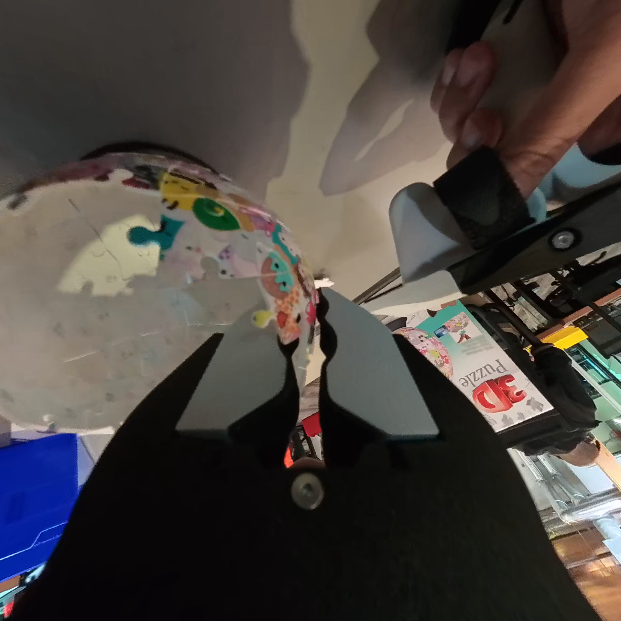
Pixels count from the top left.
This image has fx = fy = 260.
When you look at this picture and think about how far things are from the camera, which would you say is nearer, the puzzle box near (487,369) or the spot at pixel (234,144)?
the spot at pixel (234,144)
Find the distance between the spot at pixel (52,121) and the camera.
~10.5 centimeters
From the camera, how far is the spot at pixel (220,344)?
~8.9 centimeters
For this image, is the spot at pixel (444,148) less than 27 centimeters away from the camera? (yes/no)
yes
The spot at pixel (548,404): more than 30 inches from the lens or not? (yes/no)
no
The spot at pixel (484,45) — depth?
~10.8 centimeters
